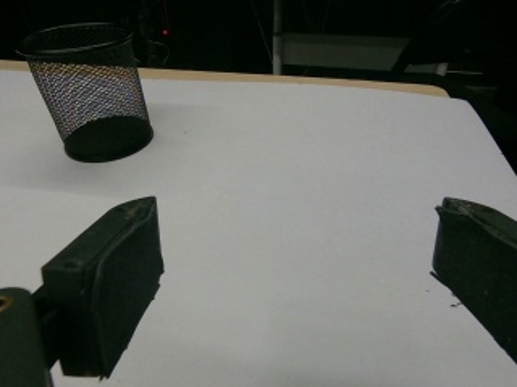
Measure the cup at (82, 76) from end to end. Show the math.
Actual span ~ 12.8 cm
Edge pixels: (71, 25), (101, 162)
Span in pixels = sqrt((101 - 71)**2 + (162 - 25)**2) = 140 px
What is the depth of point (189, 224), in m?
0.25
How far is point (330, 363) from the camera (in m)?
0.17
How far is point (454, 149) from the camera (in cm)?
32.2
